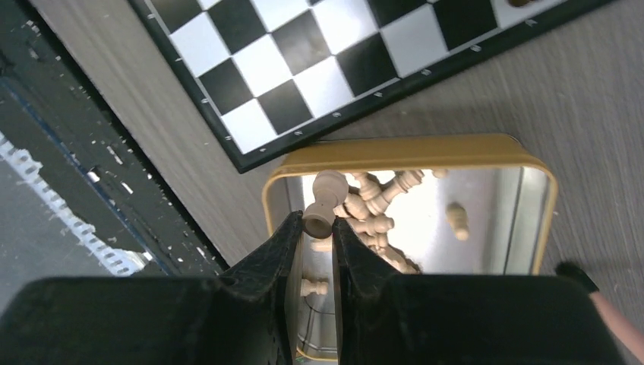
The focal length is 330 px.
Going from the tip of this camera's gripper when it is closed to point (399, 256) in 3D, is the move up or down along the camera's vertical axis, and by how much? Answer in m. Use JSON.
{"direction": "down", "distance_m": 0.047}

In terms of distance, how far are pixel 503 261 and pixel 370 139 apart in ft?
0.53

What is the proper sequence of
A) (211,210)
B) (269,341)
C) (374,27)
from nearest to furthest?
(269,341)
(374,27)
(211,210)

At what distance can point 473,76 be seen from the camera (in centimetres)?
22.3

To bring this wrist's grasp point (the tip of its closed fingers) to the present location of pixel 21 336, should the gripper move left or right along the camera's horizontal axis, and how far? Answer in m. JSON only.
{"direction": "left", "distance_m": 0.025}

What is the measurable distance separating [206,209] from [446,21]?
247 millimetres

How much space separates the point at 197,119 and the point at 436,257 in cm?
23.6

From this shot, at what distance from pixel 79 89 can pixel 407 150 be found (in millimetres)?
270

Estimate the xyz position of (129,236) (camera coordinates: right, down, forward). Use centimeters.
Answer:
(-19.7, 5.3, 33.0)

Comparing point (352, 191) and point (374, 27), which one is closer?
point (374, 27)

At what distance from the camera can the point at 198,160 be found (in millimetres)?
284

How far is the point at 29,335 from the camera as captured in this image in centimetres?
3.0

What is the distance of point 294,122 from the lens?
0.24 metres

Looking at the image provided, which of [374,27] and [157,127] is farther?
[157,127]

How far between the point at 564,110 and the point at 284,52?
19.5cm

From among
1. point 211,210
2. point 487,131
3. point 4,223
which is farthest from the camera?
point 4,223

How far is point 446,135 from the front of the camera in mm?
243

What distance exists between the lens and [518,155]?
0.20 meters

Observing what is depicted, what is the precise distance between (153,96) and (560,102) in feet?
0.99

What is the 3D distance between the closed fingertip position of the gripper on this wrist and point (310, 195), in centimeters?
12.8

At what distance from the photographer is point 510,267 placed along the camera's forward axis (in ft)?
0.90

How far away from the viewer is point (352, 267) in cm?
8.5

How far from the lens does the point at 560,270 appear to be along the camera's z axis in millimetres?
274

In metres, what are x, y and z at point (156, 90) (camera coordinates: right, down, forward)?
(-0.134, -0.075, 0.261)

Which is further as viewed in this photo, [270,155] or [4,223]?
[4,223]

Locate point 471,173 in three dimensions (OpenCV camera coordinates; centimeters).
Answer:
(11.3, -0.7, 25.1)

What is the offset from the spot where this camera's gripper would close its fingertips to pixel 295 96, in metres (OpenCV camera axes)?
(-0.017, -0.078, 0.081)
